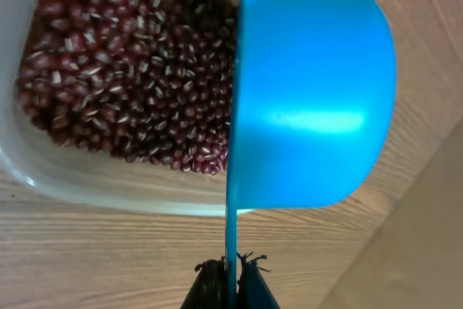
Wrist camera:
forward distance from the gripper tips along the gripper's pointing direction to the beans near column 129, row 75:
6.6 centimetres
the beans near column 129, row 75 left/right of gripper:
left
